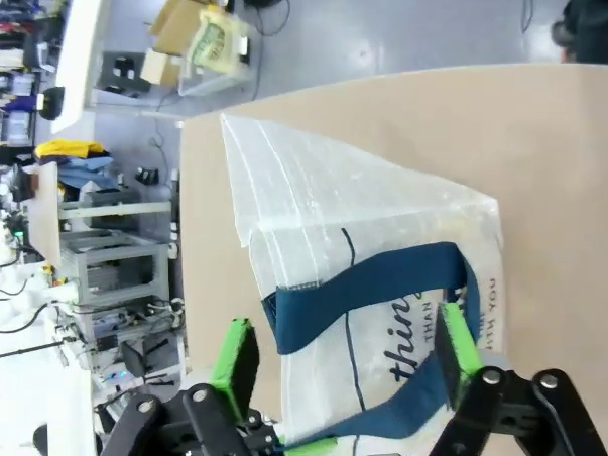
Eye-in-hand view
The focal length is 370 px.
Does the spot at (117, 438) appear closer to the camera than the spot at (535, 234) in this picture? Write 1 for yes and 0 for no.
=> 1
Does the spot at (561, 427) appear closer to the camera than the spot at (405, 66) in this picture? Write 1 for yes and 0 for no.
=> 1
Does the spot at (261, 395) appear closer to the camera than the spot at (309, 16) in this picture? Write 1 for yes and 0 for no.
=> 1
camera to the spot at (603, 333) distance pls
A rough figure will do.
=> 29cm
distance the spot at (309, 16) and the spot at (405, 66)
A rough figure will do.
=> 58cm
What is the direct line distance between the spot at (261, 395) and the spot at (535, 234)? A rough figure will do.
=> 51cm
